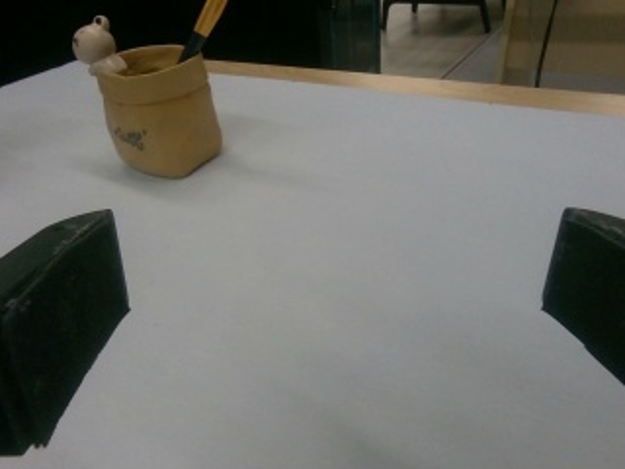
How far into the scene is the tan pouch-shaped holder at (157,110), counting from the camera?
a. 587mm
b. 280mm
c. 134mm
b. 280mm
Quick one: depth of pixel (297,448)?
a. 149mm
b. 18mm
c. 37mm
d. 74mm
a. 149mm
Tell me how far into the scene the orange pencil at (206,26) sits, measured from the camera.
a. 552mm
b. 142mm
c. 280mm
c. 280mm
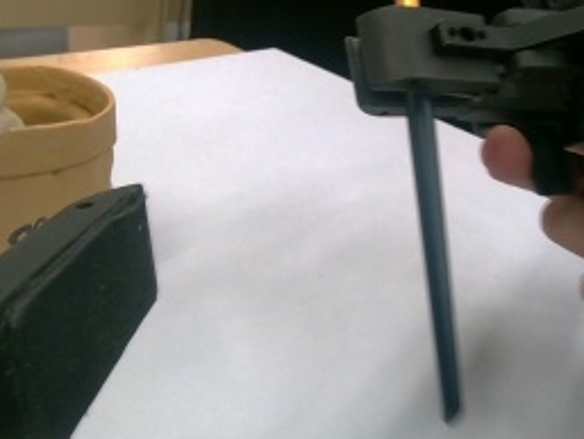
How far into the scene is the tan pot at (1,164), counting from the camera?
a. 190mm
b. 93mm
a. 190mm
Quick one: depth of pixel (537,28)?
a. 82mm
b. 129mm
b. 129mm
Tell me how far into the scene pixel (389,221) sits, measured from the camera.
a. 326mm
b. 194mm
a. 326mm
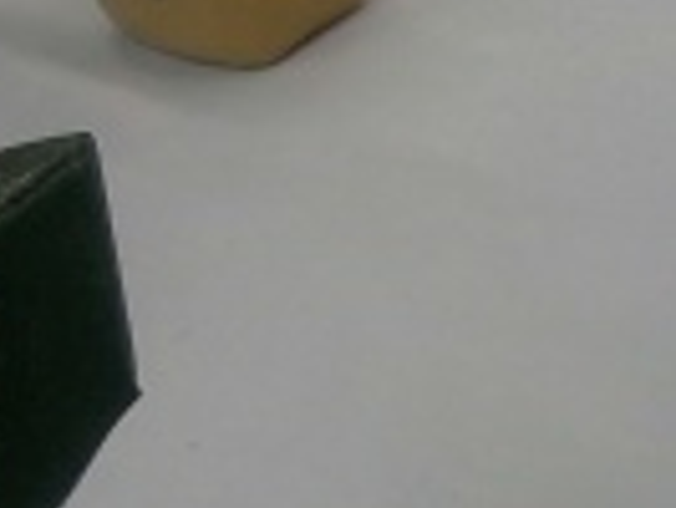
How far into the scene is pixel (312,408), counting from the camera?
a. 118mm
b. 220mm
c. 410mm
b. 220mm
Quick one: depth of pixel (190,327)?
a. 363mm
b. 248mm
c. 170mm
b. 248mm
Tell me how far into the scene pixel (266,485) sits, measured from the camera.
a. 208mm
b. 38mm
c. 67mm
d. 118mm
a. 208mm
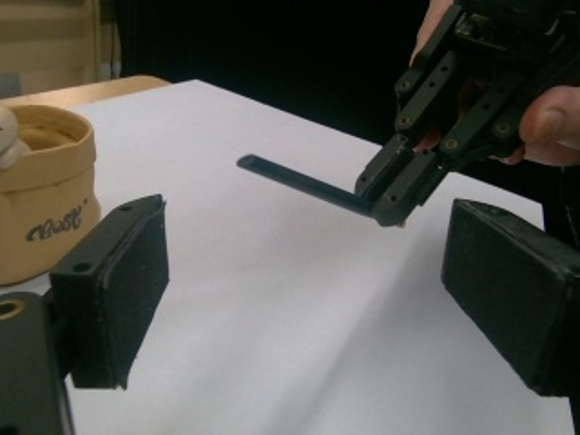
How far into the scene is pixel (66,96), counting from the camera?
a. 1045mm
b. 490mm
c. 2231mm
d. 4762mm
b. 490mm
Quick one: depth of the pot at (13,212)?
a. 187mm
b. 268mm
a. 187mm
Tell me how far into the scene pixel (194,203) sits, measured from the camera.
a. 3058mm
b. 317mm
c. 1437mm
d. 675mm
b. 317mm
